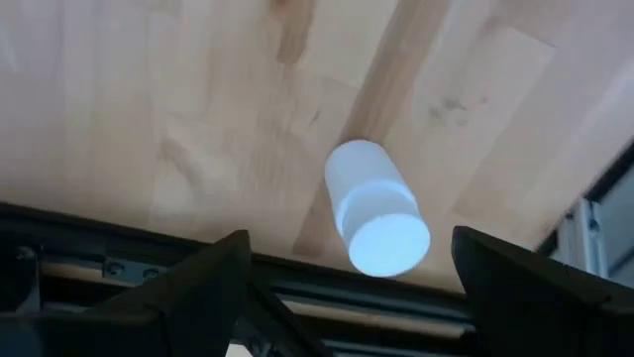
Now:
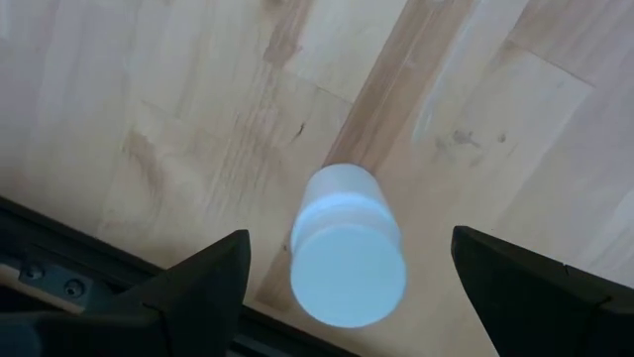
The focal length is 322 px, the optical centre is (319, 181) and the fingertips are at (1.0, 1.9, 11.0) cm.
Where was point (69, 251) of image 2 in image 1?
[137, 248]
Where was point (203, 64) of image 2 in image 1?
[221, 72]
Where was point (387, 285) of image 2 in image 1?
[416, 244]
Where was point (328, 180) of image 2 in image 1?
[351, 163]
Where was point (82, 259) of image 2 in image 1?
[150, 252]
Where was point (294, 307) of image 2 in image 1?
[325, 253]
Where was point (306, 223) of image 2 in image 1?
[348, 213]
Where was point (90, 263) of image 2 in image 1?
[157, 253]
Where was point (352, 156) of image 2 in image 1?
[361, 132]
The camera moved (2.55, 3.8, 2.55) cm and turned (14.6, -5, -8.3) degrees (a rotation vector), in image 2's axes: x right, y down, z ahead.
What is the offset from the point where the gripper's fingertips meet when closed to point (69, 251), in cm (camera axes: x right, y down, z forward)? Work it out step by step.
Same point in image 1: (137, 248)
Lens distortion: small
Without the rotation = (137, 248) rotated by (-14.6, 5, 8.3) degrees = (146, 308)
Parallax in x = 146 - 69 = 77 px
Pixels from centre = 146 - 319 = -173 px
Depth = (focal length · move right - pixels from centre · move ahead) / parallax = (322 · 2.55 - (-173) · 2.55) / 77 = (821.1 - (-441.15)) / 77 = 1262.25 / 77 = 16.4 cm
Right of the camera ≈ -12.9 cm
Down from the camera ≈ 3.6 cm
From the fingertips = (right, down, depth) - fingertips = (-12.9, 3.6, 16.4) - (1.0, 1.9, 11.0) = (-13.9, 1.7, 5.4) cm
Between the fingers? no
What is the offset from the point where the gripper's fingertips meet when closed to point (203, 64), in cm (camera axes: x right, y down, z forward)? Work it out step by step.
Same point in image 1: (221, 72)
Lens distortion: small
Without the rotation = (221, 72) rotated by (-14.6, 5, 8.3) degrees = (265, 149)
Parallax in y = 149 - 64 = 85 px
Pixels from centre = 149 - 181 = -32 px
Depth = (focal length · move down - pixels from centre · move ahead) / parallax = (322 · 3.8 - (-32) · 2.55) / 85 = (1223.6 - (-81.6)) / 85 = 1305.2 / 85 = 15.4 cm
Right of the camera = (x - centre x) · depth / focal length = (203 - 319) · 15.4 / 322 = -5.5 cm
Down from the camera = (y - centre y) · depth / focal length = (64 - 181) · 15.4 / 322 = -5.6 cm
From the fingertips = (right, down, depth) - fingertips = (-5.5, -5.6, 15.4) - (1.0, 1.9, 11.0) = (-6.5, -7.5, 4.4) cm
Between the fingers? no
